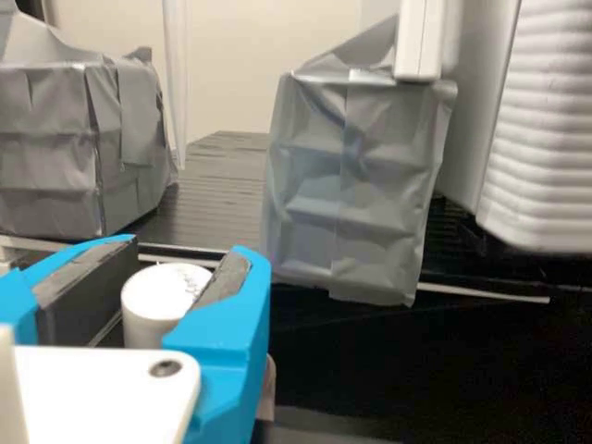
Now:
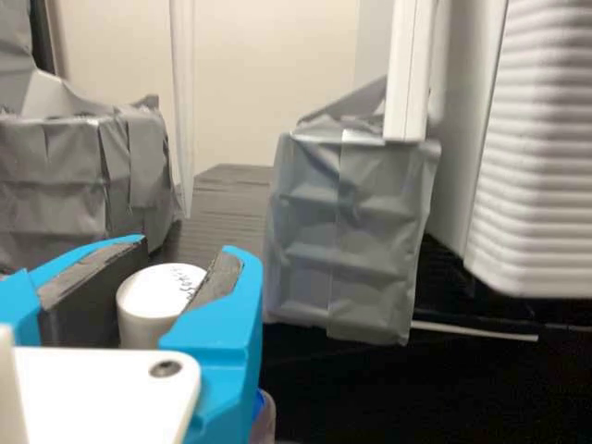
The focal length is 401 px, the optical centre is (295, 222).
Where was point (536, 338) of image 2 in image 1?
[548, 300]
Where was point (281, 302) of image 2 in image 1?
[282, 261]
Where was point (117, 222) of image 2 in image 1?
[109, 179]
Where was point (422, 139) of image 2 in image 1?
[437, 77]
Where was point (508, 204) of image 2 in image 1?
[529, 151]
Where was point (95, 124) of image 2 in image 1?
[81, 68]
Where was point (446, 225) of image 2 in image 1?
[457, 179]
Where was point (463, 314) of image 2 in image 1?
[472, 275]
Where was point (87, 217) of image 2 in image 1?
[76, 172]
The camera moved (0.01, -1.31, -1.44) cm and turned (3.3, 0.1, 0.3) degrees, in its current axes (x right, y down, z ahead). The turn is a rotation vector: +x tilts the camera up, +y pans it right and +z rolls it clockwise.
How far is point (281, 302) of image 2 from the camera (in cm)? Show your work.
In image 1: (282, 261)
Lens distortion: small
Corrected for the turn = (282, 261) rotated by (-3.3, -0.1, -0.3) degrees = (281, 285)
Disparity in y = 285 - 302 = -17 px
Pixels from centre = 285 - 222 = 63 px
Depth = (focal length × move down - pixels from centre × move ahead) / disparity = (401 × (-1.31) - 63 × (-1.44)) / (-17) = (-525.31 - (-90.72)) / (-17) = -434.59 / (-17) = 25.6 cm
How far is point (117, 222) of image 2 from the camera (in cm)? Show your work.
In image 1: (109, 179)
Lens distortion: small
Corrected for the turn = (109, 179) rotated by (-3.3, -0.1, -0.3) degrees = (109, 203)
Disparity in y = 203 - 222 = -19 px
Pixels from centre = 203 - 222 = -19 px
Depth = (focal length × move down - pixels from centre × move ahead) / disparity = (401 × (-1.31) - (-19) × (-1.44)) / (-19) = (-525.31 - 27.36) / (-19) = -552.67 / (-19) = 29.1 cm
